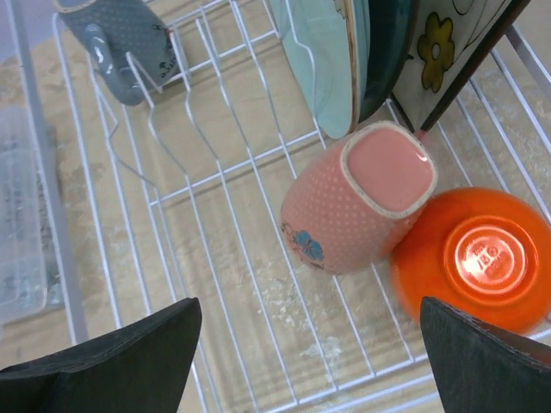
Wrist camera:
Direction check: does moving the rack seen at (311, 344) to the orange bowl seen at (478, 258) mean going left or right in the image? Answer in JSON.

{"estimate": "right"}

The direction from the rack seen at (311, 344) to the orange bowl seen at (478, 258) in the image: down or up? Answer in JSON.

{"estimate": "up"}

